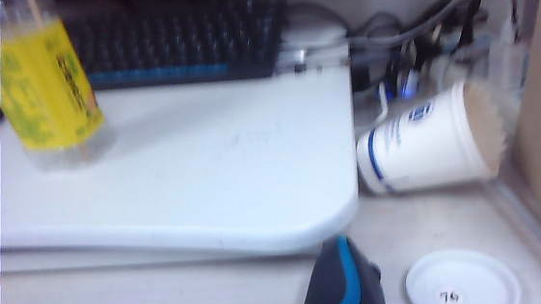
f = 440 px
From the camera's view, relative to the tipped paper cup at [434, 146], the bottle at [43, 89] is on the left.
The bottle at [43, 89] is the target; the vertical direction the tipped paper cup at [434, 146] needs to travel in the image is up.
